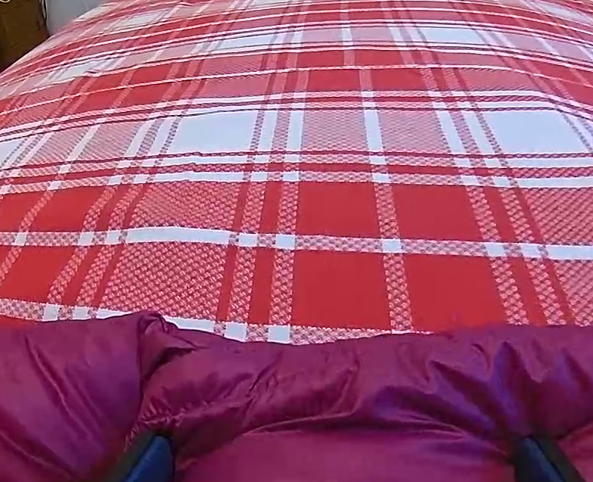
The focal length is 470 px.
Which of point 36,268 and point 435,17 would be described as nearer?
point 36,268

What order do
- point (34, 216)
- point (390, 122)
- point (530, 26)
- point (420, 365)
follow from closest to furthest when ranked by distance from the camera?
point (420, 365), point (34, 216), point (390, 122), point (530, 26)

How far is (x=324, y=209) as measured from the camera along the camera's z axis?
0.17 meters

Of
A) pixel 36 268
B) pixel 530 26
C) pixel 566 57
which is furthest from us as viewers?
pixel 530 26

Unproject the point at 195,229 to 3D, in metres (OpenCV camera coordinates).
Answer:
(-0.038, -0.005, 0.171)

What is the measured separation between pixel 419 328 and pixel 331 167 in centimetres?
8.8

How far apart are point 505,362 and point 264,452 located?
0.06m

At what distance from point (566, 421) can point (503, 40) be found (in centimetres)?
32.0

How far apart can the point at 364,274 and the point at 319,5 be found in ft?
1.21

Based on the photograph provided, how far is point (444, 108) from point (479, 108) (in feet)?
0.06

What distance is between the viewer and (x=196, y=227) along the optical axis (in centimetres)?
17.3

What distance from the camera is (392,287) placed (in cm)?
14.4

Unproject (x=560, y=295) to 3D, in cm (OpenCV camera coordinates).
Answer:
(8.6, 1.6, 13.4)

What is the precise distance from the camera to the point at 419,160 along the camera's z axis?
0.639 feet

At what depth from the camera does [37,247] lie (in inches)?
6.90

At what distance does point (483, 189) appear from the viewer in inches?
6.94

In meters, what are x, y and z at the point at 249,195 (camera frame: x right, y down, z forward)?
(-0.019, -0.018, 0.186)

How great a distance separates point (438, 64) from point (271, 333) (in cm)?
22.1

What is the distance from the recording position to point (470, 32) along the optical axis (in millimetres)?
331

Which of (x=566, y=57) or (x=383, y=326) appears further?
(x=566, y=57)

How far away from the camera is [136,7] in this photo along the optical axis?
0.57 meters

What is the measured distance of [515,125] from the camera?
21.1 cm

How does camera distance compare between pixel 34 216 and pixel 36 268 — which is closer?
pixel 36 268
